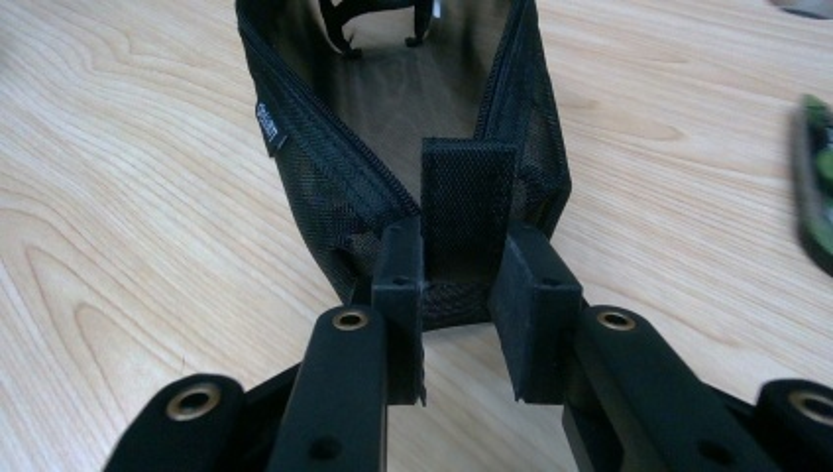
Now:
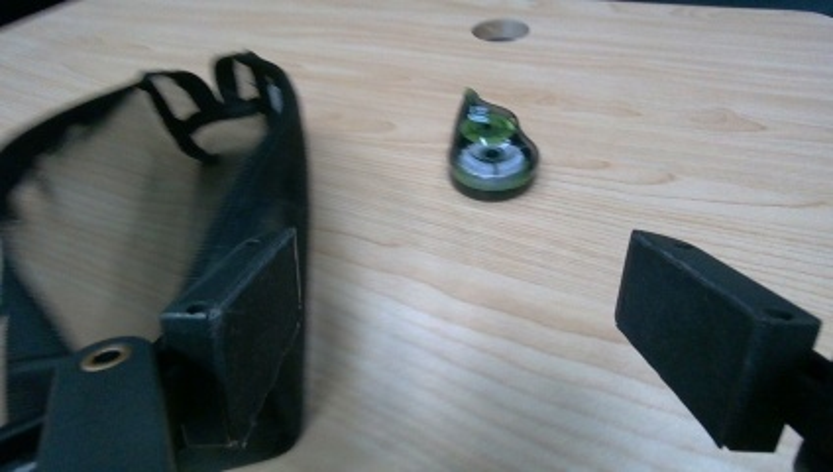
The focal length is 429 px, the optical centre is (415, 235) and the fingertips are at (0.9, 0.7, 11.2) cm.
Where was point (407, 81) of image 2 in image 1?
[684, 65]
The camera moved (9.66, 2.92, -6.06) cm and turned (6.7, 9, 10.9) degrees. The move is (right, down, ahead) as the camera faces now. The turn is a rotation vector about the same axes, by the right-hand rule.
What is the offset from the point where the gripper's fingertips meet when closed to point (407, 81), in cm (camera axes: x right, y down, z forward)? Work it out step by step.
Match in image 1: (684, 65)
Lens distortion: small
Without the rotation = (684, 65) rotated by (-6.7, -9, -10.9) degrees = (562, 95)
Shift in x = 562 − 407 = 155 px
Pixels from centre = 562 − 415 = 147 px
Depth = (focal length × move right − pixels from centre × move ahead) / shift = (429 × 9.66 − 147 × (-6.06)) / 155 = (4144.14 − (-890.82)) / 155 = 5034.96 / 155 = 32.5 cm
Right of the camera = (x − centre x) × depth / focal length = (407 − 415) × 32.5 / 429 = -0.6 cm
Down from the camera = (y − centre y) × depth / focal length = (81 − 235) × 32.5 / 429 = -11.7 cm
From the fingertips = (right, down, depth) − fingertips = (-0.6, -11.7, 32.5) − (0.9, 0.7, 11.2) = (-1.5, -12.4, 21.3) cm
Between the fingers? no
